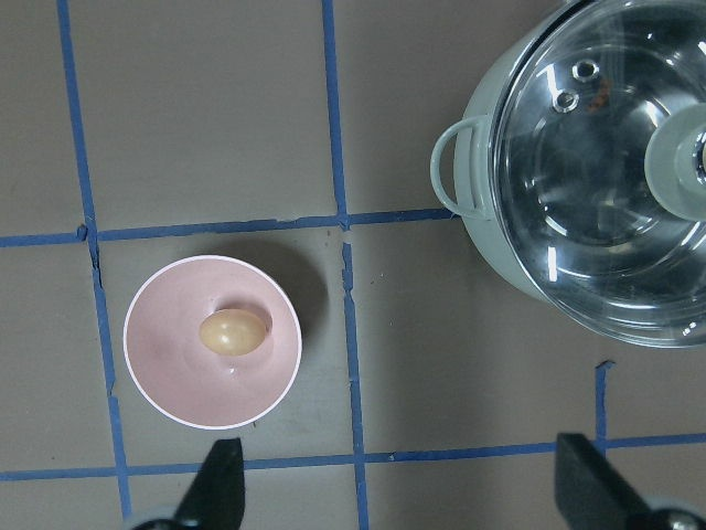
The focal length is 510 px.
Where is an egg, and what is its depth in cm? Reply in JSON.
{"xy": [232, 331], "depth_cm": 45.2}
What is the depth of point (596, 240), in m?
0.42
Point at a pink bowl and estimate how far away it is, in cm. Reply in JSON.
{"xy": [204, 389], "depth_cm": 47.0}
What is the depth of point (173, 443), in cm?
50.8
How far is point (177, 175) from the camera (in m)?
0.47
